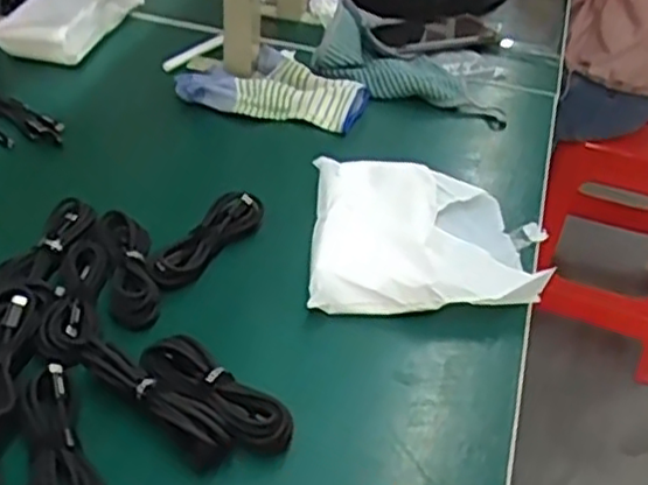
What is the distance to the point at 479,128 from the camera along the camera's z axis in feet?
2.606

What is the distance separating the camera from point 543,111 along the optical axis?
0.817m

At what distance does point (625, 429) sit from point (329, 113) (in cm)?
103.7

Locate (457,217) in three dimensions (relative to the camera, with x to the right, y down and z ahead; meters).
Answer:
(0.112, -0.021, 0.654)

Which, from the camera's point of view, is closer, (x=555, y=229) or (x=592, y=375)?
(x=592, y=375)

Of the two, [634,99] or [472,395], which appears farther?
[634,99]

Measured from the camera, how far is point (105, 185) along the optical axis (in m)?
0.793

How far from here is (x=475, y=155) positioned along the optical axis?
758 millimetres

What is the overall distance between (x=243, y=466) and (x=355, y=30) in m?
0.539

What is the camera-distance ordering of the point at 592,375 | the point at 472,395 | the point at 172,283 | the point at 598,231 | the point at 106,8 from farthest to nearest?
1. the point at 598,231
2. the point at 592,375
3. the point at 106,8
4. the point at 172,283
5. the point at 472,395

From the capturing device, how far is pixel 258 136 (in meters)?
0.766

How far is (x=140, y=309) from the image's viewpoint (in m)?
0.536

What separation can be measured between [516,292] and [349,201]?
150 mm

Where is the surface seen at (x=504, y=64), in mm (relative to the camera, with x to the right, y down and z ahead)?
(209, -206, 897)

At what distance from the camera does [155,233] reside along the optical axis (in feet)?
2.590

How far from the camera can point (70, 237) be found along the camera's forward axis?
0.589 metres

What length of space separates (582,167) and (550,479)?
1.929 feet

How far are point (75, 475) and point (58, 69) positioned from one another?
51.1cm

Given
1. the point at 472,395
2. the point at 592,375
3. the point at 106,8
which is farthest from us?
the point at 592,375

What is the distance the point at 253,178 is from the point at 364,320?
265mm

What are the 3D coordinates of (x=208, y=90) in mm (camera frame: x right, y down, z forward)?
(-112, -148, 765)

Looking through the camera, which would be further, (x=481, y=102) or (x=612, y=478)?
(x=612, y=478)

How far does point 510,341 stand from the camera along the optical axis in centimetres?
54.7
